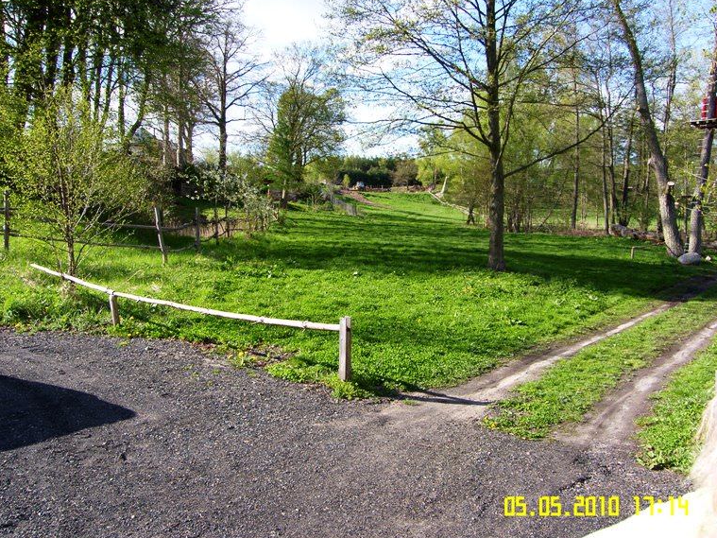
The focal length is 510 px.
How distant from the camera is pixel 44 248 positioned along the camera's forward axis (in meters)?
14.2

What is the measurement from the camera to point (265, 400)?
6496 mm

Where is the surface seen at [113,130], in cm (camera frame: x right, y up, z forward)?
(-637, 359, 1341)

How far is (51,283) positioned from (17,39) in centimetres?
1083

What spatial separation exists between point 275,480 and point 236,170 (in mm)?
26676

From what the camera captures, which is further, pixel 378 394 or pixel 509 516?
pixel 378 394

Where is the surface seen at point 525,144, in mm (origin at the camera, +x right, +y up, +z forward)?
(10561, 7876, 32428)

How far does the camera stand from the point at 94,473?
4654mm

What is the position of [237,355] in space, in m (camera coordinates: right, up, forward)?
(-1.91, -1.36, 8.13)

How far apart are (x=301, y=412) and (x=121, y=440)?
1957 mm

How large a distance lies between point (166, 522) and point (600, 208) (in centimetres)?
4390

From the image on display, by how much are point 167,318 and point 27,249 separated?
7390 millimetres

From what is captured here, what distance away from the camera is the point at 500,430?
18.5 ft

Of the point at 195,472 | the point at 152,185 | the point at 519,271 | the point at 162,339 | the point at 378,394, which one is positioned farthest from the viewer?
the point at 152,185

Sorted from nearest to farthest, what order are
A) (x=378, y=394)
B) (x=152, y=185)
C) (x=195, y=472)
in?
(x=195, y=472), (x=378, y=394), (x=152, y=185)

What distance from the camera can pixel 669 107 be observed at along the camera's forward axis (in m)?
31.1

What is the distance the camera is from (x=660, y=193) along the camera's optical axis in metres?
22.4

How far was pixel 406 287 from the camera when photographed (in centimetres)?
1293

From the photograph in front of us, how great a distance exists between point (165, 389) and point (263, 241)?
12.5 meters

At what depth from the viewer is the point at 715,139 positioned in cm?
2943

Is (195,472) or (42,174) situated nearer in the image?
(195,472)

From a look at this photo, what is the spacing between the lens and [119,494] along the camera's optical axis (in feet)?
14.1

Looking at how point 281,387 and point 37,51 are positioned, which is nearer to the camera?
point 281,387
